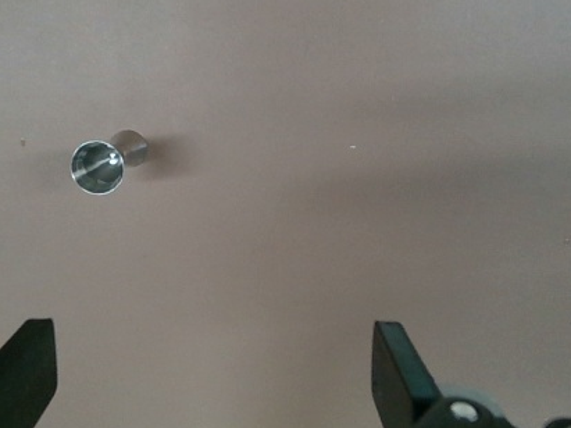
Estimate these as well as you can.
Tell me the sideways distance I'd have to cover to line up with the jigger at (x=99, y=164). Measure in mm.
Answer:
left: 122
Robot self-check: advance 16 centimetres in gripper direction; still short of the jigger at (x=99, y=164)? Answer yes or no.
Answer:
yes
